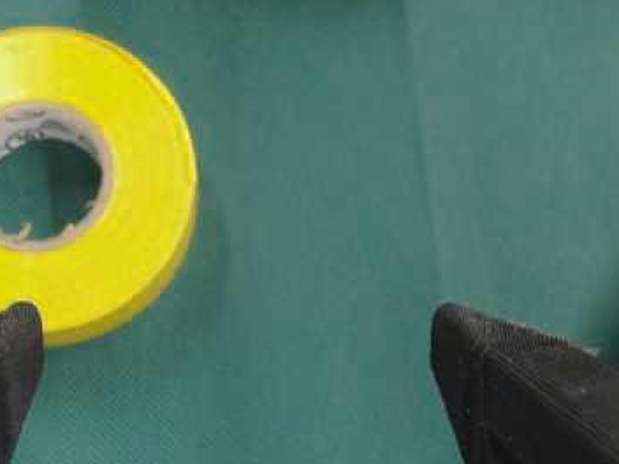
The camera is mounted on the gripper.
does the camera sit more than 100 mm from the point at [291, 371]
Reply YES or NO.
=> YES
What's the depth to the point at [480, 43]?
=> About 290 mm
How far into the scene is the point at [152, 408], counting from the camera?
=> About 255 mm
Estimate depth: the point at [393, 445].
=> About 258 mm
